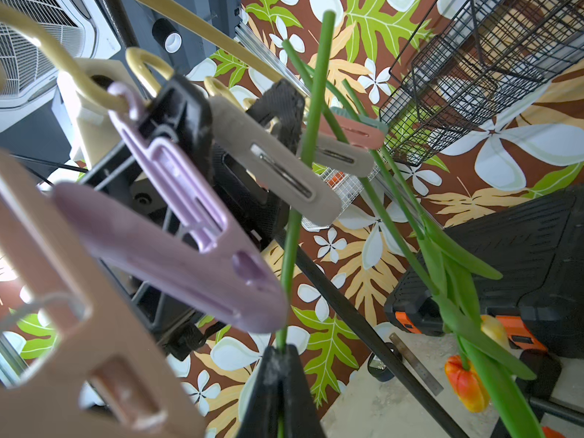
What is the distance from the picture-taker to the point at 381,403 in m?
0.51

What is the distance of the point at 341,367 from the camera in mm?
696

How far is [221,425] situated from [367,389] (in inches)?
14.66

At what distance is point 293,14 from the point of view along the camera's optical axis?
0.63 m

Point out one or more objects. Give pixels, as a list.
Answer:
- grey clothespin (270, 166)

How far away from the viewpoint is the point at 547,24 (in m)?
0.34

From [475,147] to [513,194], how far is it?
0.12 meters

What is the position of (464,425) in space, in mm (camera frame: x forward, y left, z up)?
(370, -245, -276)

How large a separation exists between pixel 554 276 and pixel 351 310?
27.9cm

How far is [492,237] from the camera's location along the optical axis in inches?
19.72

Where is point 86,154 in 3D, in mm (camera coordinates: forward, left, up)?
(135, 118, 35)

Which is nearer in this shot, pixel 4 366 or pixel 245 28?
pixel 4 366

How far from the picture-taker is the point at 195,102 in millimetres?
70

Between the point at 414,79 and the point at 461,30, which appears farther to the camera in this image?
the point at 414,79

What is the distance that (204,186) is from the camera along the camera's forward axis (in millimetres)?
76

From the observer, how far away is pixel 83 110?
0.12 meters

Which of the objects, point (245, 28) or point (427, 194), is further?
point (245, 28)

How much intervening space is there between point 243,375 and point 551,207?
2.366ft
